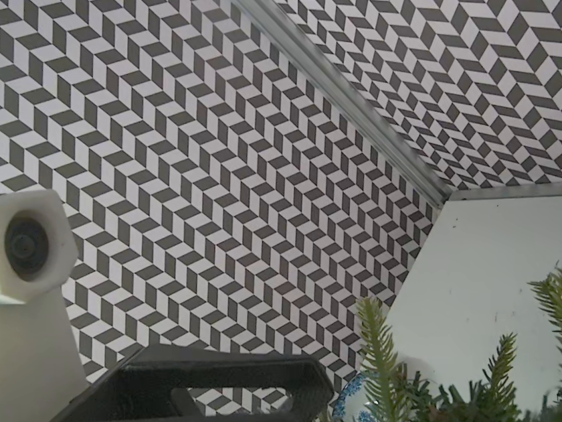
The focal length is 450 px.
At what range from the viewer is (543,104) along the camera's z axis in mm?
571

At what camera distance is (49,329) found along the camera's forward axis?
0.15 m

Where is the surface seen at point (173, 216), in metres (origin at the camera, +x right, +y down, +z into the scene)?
(-0.157, 0.008, 0.641)

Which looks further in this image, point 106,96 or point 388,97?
point 388,97

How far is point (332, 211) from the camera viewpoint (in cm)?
77.4

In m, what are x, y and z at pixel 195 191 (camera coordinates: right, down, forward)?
(-0.127, -0.026, 0.656)

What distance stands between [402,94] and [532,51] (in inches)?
7.68

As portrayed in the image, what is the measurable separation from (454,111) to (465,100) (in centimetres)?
2.8

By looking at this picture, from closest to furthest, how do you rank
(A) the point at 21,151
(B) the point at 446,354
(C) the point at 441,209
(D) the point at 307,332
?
(A) the point at 21,151, (B) the point at 446,354, (D) the point at 307,332, (C) the point at 441,209

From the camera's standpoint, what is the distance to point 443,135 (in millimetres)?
715

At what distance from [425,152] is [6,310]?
71.9 centimetres

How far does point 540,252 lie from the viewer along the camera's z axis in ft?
1.96

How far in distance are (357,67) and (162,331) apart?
46.7cm

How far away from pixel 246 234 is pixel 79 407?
22.03 inches

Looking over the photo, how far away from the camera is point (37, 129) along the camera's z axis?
0.55 meters

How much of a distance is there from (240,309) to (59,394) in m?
0.55

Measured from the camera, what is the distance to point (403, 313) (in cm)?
70.5

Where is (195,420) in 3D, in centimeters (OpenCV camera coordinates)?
(-2.4, 5.5, 12.2)

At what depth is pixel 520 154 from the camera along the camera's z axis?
659 millimetres

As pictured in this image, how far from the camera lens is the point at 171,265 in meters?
0.64

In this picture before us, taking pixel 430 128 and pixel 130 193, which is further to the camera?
pixel 430 128

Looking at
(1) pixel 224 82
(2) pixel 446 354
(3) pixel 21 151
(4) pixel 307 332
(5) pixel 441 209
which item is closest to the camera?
(3) pixel 21 151

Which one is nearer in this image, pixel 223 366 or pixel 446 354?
pixel 223 366
